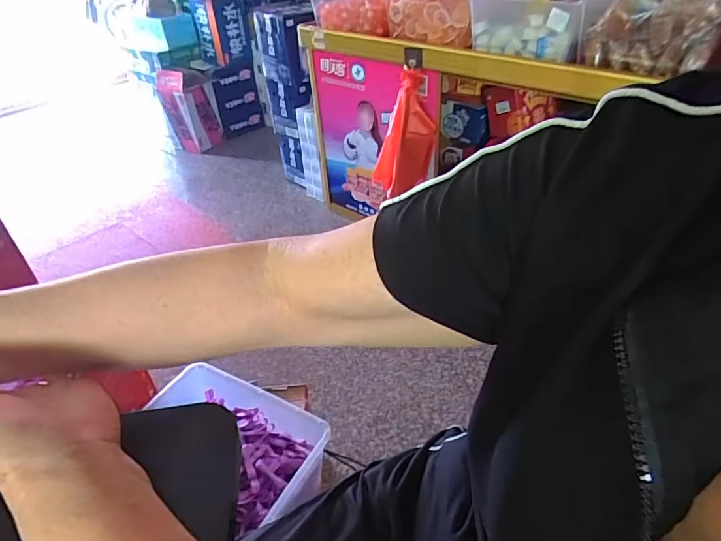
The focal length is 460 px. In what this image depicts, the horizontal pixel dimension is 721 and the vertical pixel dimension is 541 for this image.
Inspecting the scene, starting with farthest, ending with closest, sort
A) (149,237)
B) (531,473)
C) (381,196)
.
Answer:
(149,237)
(381,196)
(531,473)

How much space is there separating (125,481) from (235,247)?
0.513 feet

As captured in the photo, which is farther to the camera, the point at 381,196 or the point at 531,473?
the point at 381,196

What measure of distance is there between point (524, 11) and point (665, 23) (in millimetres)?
364

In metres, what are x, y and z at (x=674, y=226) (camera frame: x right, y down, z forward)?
(0.124, -0.018, 0.179)

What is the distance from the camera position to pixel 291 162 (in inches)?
90.28

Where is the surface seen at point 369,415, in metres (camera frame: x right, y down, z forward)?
(0.025, 0.383, 1.231)

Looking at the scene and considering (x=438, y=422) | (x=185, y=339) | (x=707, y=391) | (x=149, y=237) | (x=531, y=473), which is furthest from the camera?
(x=149, y=237)

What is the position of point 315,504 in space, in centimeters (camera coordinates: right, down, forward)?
(-4.4, 22.7, 45.5)

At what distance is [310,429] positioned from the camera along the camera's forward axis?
2.393 ft

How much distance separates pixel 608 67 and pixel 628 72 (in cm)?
4.6

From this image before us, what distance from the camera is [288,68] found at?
6.559 ft

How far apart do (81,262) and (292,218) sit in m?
0.863

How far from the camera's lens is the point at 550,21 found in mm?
1135

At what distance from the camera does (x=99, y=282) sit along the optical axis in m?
0.309

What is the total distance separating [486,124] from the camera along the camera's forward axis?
2191mm

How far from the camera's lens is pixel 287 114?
2.144 metres

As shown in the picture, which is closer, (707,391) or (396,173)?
(707,391)

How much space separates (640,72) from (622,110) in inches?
44.16

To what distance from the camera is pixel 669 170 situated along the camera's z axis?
17.9 centimetres

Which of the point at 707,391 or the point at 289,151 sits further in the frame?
the point at 289,151

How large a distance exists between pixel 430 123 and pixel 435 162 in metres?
0.175

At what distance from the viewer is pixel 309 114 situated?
6.458 ft
